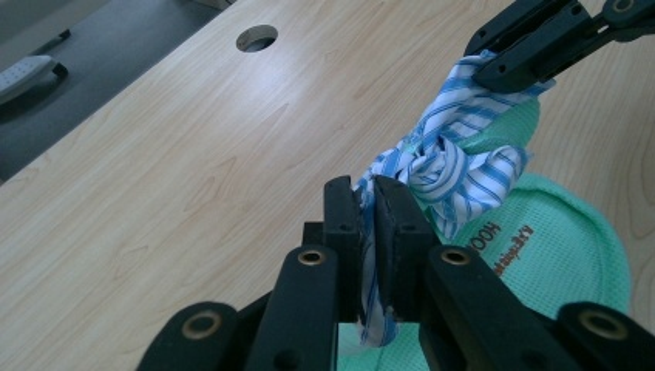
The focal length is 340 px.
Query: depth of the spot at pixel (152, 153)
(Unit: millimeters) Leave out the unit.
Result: 311
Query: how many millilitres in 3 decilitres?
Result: 300 ml
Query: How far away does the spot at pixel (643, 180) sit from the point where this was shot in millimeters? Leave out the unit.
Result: 220
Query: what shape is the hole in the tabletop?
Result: The hole is round.
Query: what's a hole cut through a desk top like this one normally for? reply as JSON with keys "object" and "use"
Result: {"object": "desk hole", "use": "passing cables through the desk"}
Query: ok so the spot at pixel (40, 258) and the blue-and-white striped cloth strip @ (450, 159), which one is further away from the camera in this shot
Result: spot at pixel (40, 258)
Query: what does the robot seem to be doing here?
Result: It seems to be tying or untying a knot in the cloth using two grippers.
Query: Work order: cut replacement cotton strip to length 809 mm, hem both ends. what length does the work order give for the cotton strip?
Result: The work order gives a length of 809 mm.
